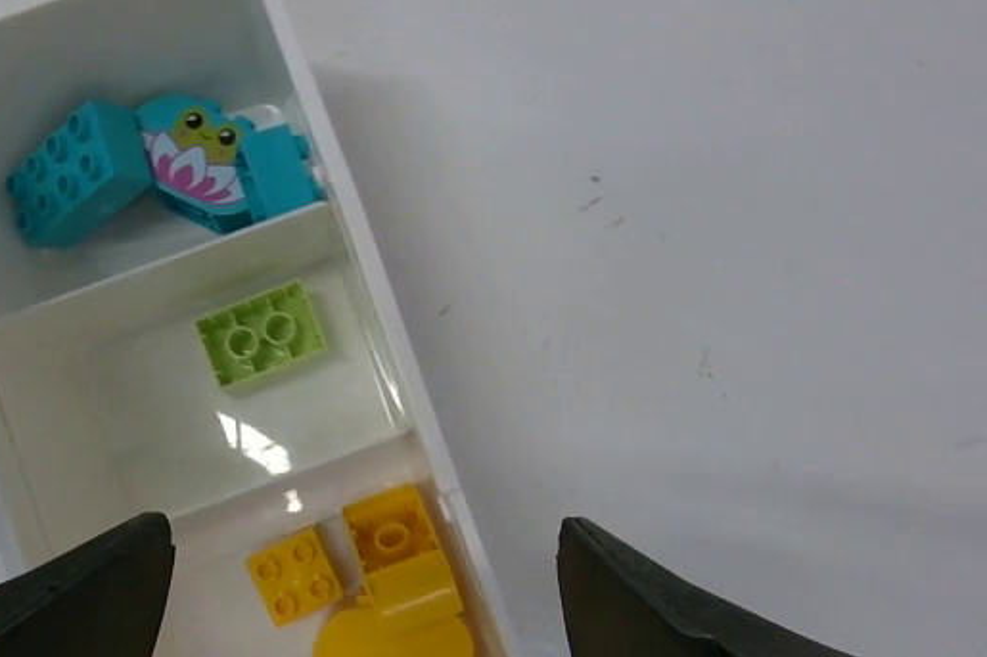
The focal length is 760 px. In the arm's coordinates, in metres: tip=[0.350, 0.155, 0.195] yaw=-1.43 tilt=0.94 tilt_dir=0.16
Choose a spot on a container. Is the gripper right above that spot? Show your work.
Container: pixel (94, 412)
Spot straight below the gripper: (389, 512)
Offset right in the image ≈ -0.129 m
Offset up in the image ≈ 0.043 m
Image right, in the arm's axes = (cos(yaw), sin(yaw)) = (cos(-1.43), sin(-1.43)) = (0.140, -0.990)
Image up, in the arm's axes = (-sin(yaw), cos(yaw)) = (0.990, 0.140)
Move = offset right × image right + offset up × image up = -0.129 × (0.140, -0.990) + 0.043 × (0.990, 0.140) = (0.025, 0.134) m
New position = tip + move = (0.350, 0.155) + (0.025, 0.134) = (0.375, 0.289) m
Distance to move = √(0.025² + 0.134²) = 0.136 m
Lined up (within 0.02 m)? 0.136 ≥ 0.02, so no
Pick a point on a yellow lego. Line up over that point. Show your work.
Yellow lego: pixel (294, 577)
Spot straight below the gripper: (389, 512)
Offset right in the image ≈ -0.038 m
Offset up in the image ≈ -0.027 m
Image right, in the arm's axes = (cos(yaw), sin(yaw)) = (cos(-1.43), sin(-1.43)) = (0.140, -0.990)
Image up, in the arm's axes = (-sin(yaw), cos(yaw)) = (0.990, 0.140)
Move = offset right × image right + offset up × image up = -0.038 × (0.140, -0.990) + (-0.027) × (0.990, 0.140) = (-0.032, 0.034) m
New position = tip + move = (0.350, 0.155) + (-0.032, 0.034) = (0.318, 0.189) m
Distance to move = √((-0.032)² + 0.034²) = 0.047 m
Lined up before moving (within 0.02 m)? 0.047 ≥ 0.02, so no
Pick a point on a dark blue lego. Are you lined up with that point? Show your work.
Dark blue lego: pixel (91, 169)
Spot straight below the gripper: (389, 512)
Offset right in the image ≈ -0.111 m
Offset up in the image ≈ 0.129 m
Image right, in the arm's axes = (cos(yaw), sin(yaw)) = (cos(-1.43), sin(-1.43)) = (0.140, -0.990)
Image up, in the arm's axes = (-sin(yaw), cos(yaw)) = (0.990, 0.140)
Move = offset right × image right + offset up × image up = -0.111 × (0.140, -0.990) + 0.129 × (0.990, 0.140) = (0.112, 0.128) m
New position = tip + move = (0.350, 0.155) + (0.112, 0.128) = (0.462, 0.283) m
Distance to move = √(0.112² + 0.128²) = 0.170 m
Lined up (within 0.02 m)? 0.170 ≥ 0.02, so no
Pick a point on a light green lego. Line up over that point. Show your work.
Light green lego: pixel (269, 332)
Spot straight below the gripper: (389, 512)
Offset right in the image ≈ -0.049 m
Offset up in the image ≈ 0.074 m
Image right, in the arm's axes = (cos(yaw), sin(yaw)) = (cos(-1.43), sin(-1.43)) = (0.140, -0.990)
Image up, in the arm's axes = (-sin(yaw), cos(yaw)) = (0.990, 0.140)
Move = offset right × image right + offset up × image up = -0.049 × (0.140, -0.990) + 0.074 × (0.990, 0.140) = (0.066, 0.059) m
New position = tip + move = (0.350, 0.155) + (0.066, 0.059) = (0.416, 0.214) m
Distance to move = √(0.066² + 0.059²) = 0.089 m
Lined up before moving (within 0.02 m)? 0.089 ≥ 0.02, so no
